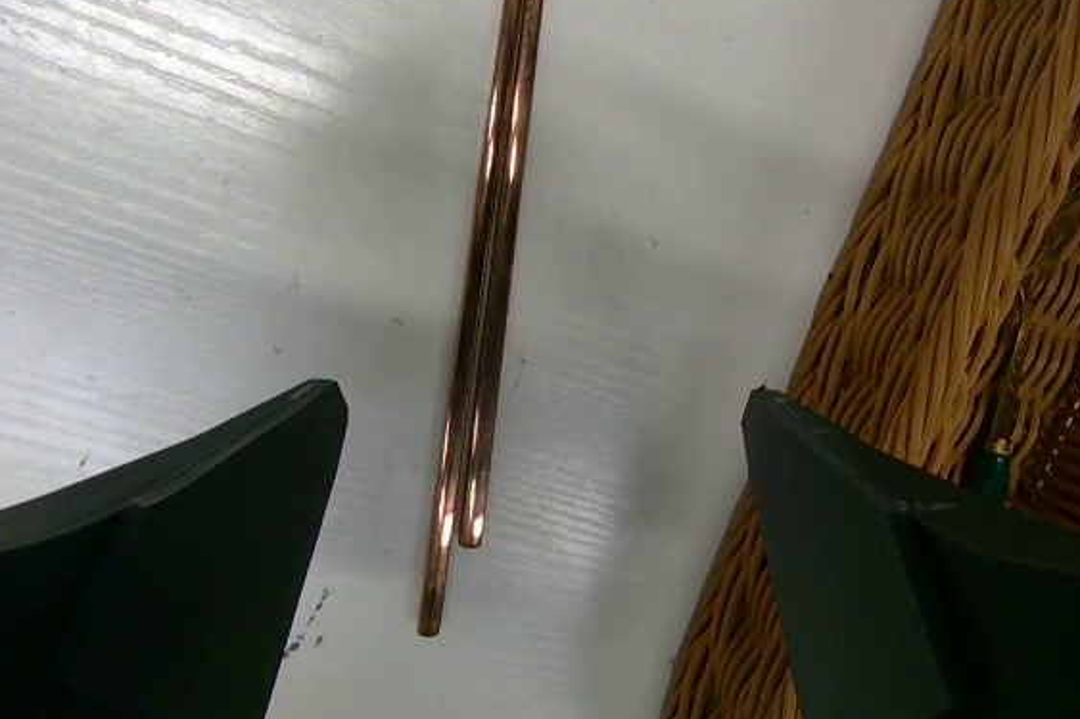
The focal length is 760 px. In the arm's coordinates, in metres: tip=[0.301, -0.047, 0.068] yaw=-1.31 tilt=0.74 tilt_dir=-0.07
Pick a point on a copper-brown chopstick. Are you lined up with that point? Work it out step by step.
Copper-brown chopstick: at (459, 417)
Going straight down, the gripper lands at: (485, 340)
Error right in the picture: about -0.008 m
Error up in the picture: about -0.022 m
Picture right, in the arm's axes = (cos(yaw), sin(yaw)) = (cos(-1.31), sin(-1.31)) = (0.258, -0.966)
Picture up, in the arm's axes = (-sin(yaw), cos(yaw)) = (0.966, 0.258)
Move = error right * picture right + error up * picture up = -0.008 * (0.258, -0.966) + (-0.022) * (0.966, 0.258) = (-0.023, 0.002) m
New position = tip + move = (0.301, -0.047) + (-0.023, 0.002) = (0.278, -0.045) m
Distance to move = sqrt((-0.023)^2 + 0.002^2) = 0.023 m
Lined up (within 0.02 m)? 0.023 >= 0.02, so no
